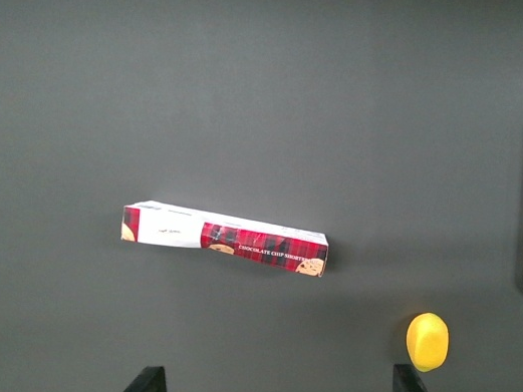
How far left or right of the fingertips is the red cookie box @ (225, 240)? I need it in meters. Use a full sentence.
In the left-right direction, the red cookie box @ (225, 240) is displaced from the claw by 0.076 meters to the left.
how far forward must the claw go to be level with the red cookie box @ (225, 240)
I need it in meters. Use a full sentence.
Counting only the direction the gripper points, the red cookie box @ (225, 240) is ahead of the jaw tips by 0.280 meters.
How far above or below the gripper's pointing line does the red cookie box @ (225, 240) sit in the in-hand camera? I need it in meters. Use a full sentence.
In the gripper's frame, the red cookie box @ (225, 240) sits relative to its pointing line, up or down, at 0.008 meters up.
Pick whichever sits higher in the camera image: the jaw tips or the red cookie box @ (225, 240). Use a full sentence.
The red cookie box @ (225, 240) is higher in the camera image.
